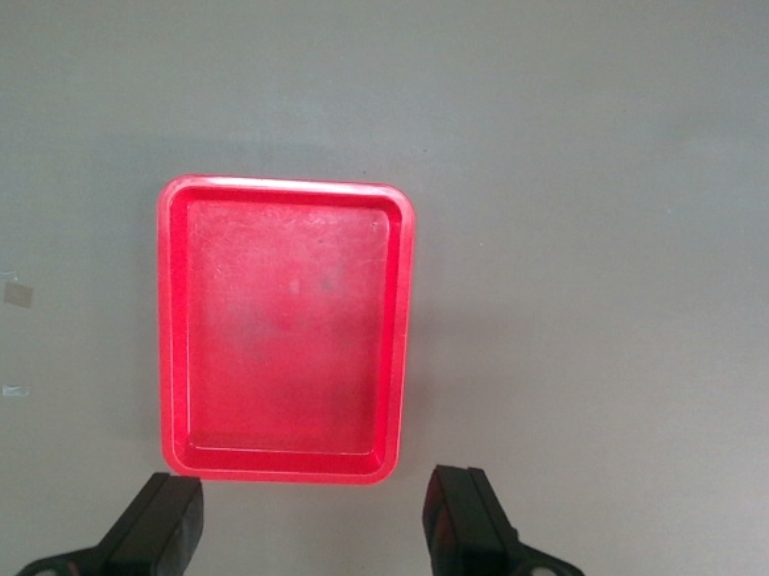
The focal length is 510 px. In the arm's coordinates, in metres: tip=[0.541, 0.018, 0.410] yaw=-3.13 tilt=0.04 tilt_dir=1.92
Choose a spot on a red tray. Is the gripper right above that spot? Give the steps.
Red tray: at (286, 273)
Spot straight below the gripper: (332, 316)
Gap right in the image ≈ -0.049 m
Gap up in the image ≈ 0.049 m
Image right, in the arm's axes = (cos(yaw), sin(yaw)) = (cos(-3.13), sin(-3.13)) = (-1.000, -0.012)
Image up, in the arm's axes = (-sin(yaw), cos(yaw)) = (0.012, -1.000)
Move = gap right × image right + gap up × image up = -0.049 × (-1.000, -0.012) + 0.049 × (0.012, -1.000) = (0.050, -0.048) m
Target = tip + move = (0.541, 0.018) + (0.050, -0.048) = (0.591, -0.030) m
Length of the move = √(0.050² + (-0.048)²) = 0.069 m
Lined up (within 0.02 m)? 0.069 ≥ 0.02, so no
